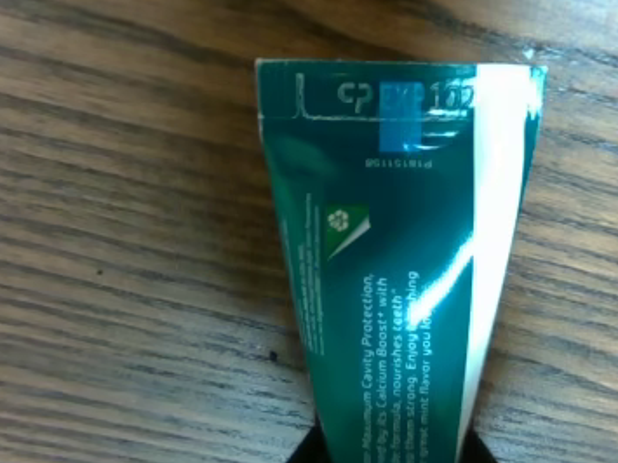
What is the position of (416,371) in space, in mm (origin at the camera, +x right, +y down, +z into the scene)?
(13, 17, 66)

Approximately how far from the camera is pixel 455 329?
65 millimetres

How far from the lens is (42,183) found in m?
0.086

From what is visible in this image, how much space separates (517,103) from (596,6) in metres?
0.018

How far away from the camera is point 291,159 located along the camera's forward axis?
0.203 feet

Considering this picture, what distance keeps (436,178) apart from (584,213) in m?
0.027

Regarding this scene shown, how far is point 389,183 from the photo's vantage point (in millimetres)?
60

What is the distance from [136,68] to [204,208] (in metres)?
0.020

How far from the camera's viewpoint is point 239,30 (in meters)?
0.073

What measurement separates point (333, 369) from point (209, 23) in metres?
0.045

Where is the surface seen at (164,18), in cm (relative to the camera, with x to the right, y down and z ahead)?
(-1.7, -2.6, 7.4)

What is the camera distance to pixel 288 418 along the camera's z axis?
95 millimetres

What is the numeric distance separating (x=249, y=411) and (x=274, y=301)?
0.072 ft

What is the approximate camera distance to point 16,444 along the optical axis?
0.107 metres

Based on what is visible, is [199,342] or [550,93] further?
[199,342]

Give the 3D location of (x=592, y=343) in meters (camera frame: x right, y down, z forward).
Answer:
(0.043, 0.017, 0.080)

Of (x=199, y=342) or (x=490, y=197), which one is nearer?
(x=490, y=197)

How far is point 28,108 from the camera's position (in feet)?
0.270

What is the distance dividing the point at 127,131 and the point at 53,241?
0.071ft

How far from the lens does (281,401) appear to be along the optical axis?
94 mm

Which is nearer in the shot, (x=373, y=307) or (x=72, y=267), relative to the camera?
(x=373, y=307)
